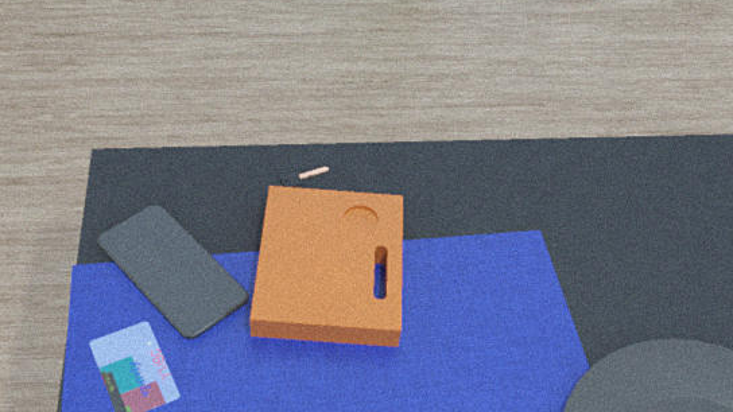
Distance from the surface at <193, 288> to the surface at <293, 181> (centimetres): 17
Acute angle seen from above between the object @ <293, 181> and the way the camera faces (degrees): 59
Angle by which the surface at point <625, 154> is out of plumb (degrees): 90
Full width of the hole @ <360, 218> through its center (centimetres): 3
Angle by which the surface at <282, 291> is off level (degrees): 0
